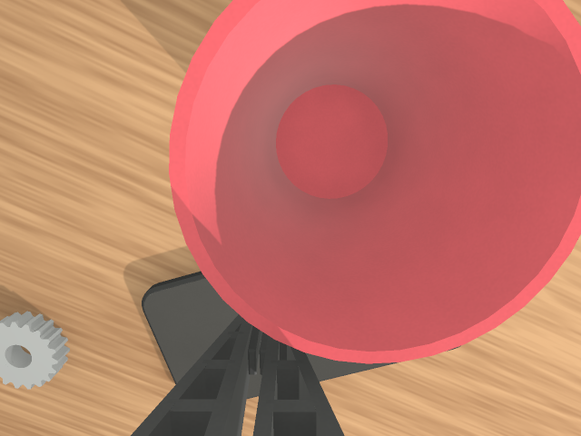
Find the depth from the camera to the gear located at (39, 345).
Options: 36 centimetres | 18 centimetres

18 centimetres

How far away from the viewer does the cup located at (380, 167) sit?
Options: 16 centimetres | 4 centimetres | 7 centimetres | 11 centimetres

16 centimetres

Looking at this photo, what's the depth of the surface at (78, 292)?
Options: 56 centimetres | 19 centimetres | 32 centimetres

19 centimetres

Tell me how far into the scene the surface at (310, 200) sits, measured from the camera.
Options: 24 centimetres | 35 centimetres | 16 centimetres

16 centimetres

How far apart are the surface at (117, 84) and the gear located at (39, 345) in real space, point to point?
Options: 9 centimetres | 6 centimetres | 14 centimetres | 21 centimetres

14 centimetres

